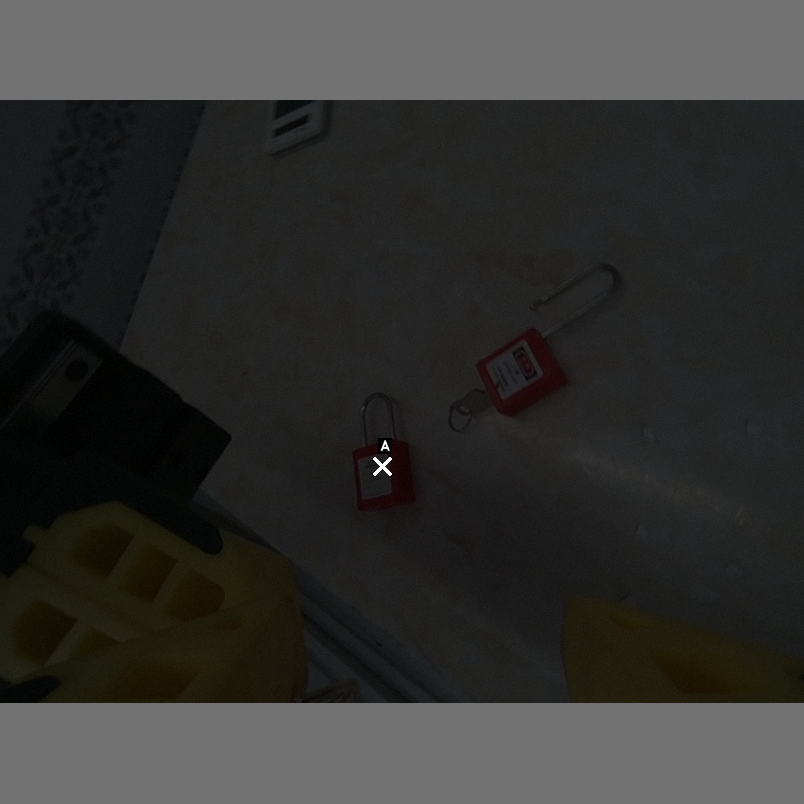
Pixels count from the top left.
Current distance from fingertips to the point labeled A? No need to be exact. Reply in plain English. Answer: Distance is 280 millimetres.
